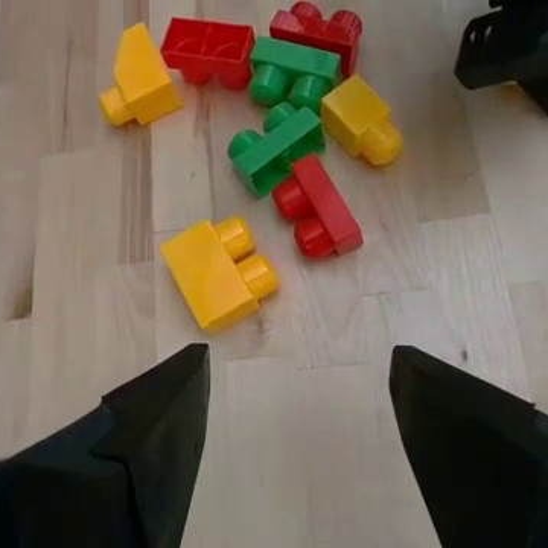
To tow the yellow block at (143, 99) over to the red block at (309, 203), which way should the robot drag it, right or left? right
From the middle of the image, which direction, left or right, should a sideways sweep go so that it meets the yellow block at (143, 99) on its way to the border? left
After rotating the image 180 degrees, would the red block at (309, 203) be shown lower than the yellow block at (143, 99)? no
